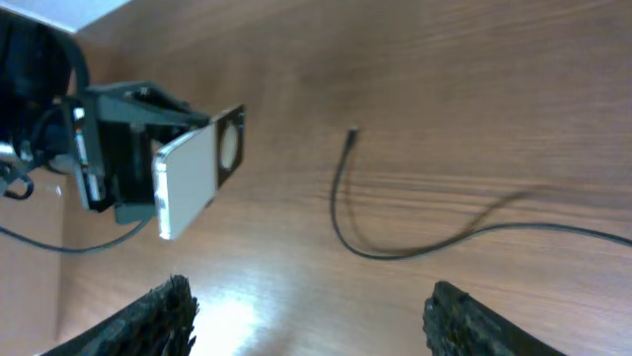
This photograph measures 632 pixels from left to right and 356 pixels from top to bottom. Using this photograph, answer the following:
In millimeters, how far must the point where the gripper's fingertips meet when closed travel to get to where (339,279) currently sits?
302

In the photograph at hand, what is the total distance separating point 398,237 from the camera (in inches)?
13.65

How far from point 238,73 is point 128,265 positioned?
1.451 ft

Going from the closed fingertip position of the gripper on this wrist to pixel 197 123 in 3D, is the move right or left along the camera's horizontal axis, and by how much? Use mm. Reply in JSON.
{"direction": "left", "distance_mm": 94}

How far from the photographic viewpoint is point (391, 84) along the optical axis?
1.187 ft

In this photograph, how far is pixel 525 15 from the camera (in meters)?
0.29

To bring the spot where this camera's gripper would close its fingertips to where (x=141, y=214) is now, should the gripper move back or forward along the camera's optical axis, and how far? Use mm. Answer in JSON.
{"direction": "forward", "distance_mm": 183}

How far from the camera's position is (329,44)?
41.1 cm

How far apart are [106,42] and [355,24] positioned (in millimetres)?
672

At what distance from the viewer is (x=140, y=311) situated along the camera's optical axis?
0.07 meters

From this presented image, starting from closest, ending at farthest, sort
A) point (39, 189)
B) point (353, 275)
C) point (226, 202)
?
1. point (353, 275)
2. point (226, 202)
3. point (39, 189)

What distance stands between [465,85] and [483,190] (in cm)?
10.6

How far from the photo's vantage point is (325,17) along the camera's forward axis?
0.42 metres

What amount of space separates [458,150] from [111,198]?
1.088ft

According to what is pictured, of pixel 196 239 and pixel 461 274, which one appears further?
pixel 196 239

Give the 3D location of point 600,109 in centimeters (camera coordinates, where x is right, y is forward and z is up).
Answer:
(23.8, 26.2, 5.6)

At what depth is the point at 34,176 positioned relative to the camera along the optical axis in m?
0.77

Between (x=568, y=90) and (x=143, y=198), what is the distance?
0.39 m

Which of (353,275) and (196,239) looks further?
(196,239)

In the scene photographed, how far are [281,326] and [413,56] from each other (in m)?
0.37

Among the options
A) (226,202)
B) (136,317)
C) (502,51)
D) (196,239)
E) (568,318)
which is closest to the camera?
(136,317)

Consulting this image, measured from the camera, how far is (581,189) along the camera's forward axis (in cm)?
26.5

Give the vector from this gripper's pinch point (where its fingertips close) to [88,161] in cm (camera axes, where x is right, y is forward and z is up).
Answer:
(-17.9, 15.9, 4.7)

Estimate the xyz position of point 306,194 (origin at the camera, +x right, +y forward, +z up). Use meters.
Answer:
(-0.008, 0.414, -0.022)

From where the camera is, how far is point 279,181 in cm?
44.0

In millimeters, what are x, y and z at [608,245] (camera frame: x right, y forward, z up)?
(237, 254, -55)

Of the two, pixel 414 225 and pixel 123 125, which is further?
pixel 414 225
